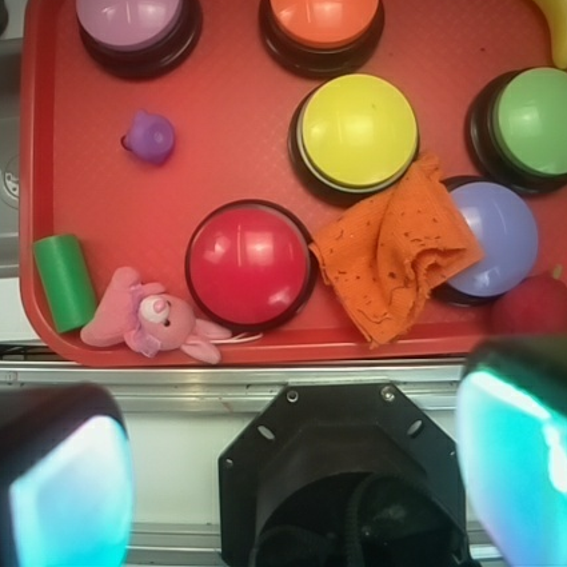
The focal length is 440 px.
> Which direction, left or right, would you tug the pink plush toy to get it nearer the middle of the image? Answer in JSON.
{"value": "right"}
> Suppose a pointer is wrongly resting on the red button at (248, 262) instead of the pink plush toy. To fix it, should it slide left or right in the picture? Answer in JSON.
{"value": "left"}
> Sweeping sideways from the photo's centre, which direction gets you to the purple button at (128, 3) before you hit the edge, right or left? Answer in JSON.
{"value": "left"}
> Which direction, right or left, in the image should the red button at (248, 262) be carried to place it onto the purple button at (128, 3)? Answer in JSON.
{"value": "left"}
